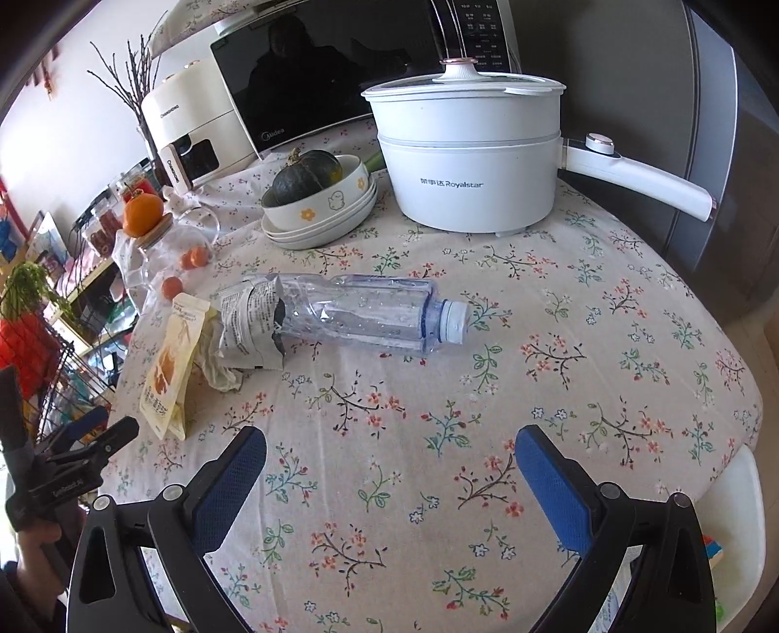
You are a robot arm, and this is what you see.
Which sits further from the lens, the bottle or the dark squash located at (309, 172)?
The dark squash
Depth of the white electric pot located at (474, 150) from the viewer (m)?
Approx. 0.229 m
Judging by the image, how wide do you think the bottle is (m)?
Approx. 0.054 m
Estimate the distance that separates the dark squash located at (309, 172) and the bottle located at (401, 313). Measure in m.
Approx. 0.245 m
